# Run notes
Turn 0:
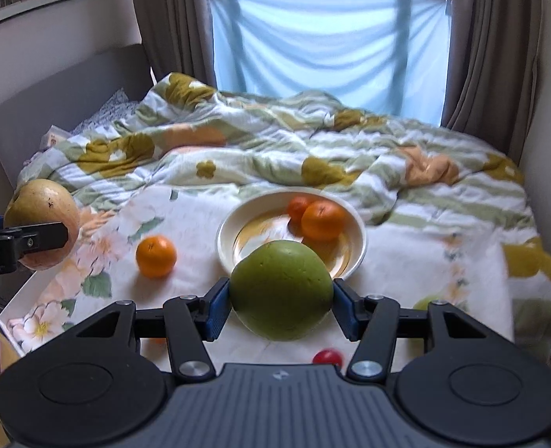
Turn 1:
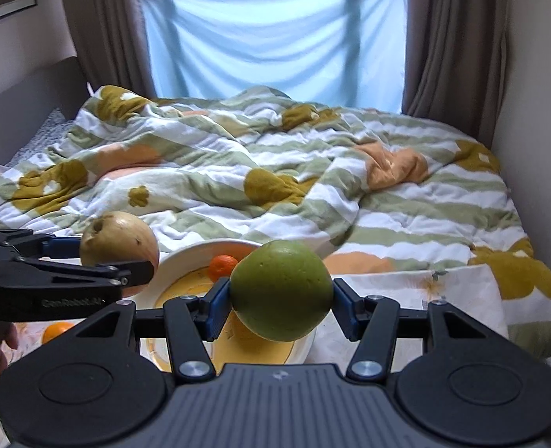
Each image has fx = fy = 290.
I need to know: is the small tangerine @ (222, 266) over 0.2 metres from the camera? yes
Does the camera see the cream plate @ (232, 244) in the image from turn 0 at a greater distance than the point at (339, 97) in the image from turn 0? no
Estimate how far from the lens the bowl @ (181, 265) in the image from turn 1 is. 0.332 metres
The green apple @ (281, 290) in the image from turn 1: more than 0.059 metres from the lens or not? yes
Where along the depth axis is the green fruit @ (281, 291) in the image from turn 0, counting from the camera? 0.115 metres
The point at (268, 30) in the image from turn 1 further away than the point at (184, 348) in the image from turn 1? yes
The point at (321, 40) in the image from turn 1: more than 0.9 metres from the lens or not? yes
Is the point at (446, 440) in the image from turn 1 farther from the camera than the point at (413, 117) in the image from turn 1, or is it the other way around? the point at (413, 117) in the image from turn 1
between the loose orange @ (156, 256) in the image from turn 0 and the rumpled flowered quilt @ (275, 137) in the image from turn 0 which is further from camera the rumpled flowered quilt
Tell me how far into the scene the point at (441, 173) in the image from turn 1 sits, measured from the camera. 0.756 metres
